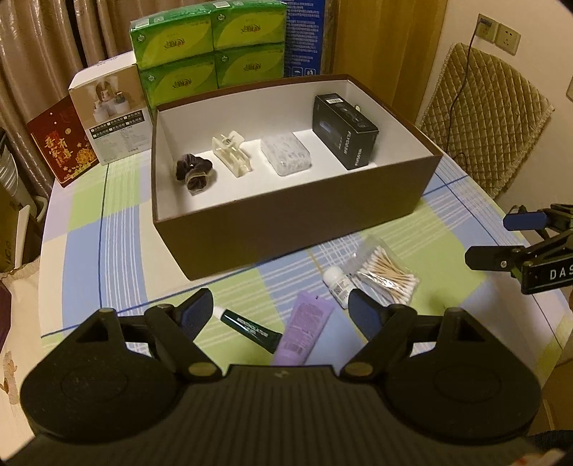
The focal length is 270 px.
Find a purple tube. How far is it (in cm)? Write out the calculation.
Location: (304, 330)
Edges: (285, 326), (318, 339)
Size in the image = √((318 − 285)² + (339 − 326)²) = 35 px
Real size ≈ 3.7 cm
Distance from the camera = focal length × real size ÷ size in the image = 270 × 3.7 ÷ 35 = 28.5 cm
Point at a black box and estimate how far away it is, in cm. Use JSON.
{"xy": [344, 129], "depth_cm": 39.0}
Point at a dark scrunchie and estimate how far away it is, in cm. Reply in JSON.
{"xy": [193, 172], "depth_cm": 36.6}
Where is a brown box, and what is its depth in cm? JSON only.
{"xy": [287, 219], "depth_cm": 27.5}
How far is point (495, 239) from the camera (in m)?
0.350
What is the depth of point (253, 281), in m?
0.319
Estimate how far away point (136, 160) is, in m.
0.447
